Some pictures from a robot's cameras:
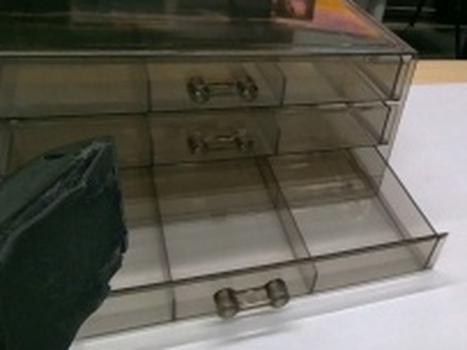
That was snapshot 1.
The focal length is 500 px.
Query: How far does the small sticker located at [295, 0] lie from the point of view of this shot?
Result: 35.6 centimetres
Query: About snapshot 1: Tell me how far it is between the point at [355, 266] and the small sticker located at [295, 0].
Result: 20.1 centimetres
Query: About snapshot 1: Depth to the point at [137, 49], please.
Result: 24.4 centimetres
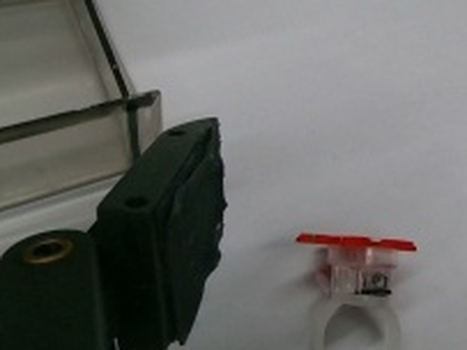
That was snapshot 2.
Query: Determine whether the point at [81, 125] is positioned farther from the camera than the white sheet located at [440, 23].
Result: No
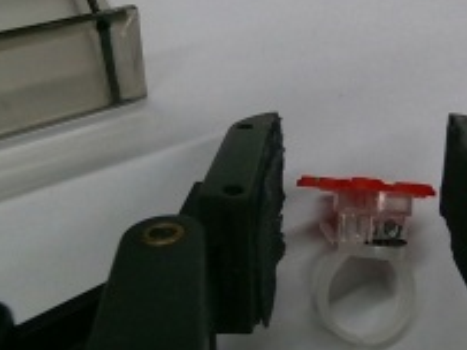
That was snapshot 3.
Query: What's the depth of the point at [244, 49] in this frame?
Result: 12.7 centimetres
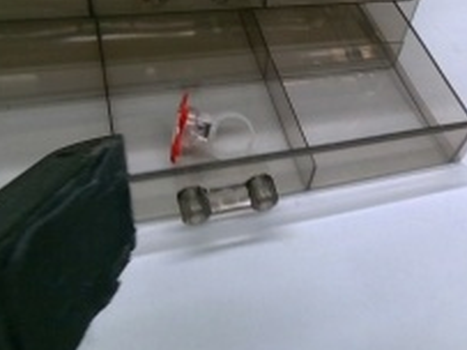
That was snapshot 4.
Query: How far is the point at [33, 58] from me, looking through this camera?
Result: 24.3 centimetres
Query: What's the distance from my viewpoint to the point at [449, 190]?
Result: 21.0 centimetres
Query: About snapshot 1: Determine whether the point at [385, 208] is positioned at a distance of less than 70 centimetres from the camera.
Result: Yes
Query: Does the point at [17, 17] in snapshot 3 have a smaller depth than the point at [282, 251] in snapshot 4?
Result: Yes
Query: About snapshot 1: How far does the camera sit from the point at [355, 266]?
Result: 25.9 centimetres
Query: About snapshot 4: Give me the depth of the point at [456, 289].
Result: 18.2 centimetres
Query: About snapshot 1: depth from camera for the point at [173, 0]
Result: 34.4 centimetres
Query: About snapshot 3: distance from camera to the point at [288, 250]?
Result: 10.5 centimetres
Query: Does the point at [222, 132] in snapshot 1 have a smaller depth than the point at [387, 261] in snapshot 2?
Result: No
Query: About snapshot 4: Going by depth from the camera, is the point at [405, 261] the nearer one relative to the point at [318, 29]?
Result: Yes
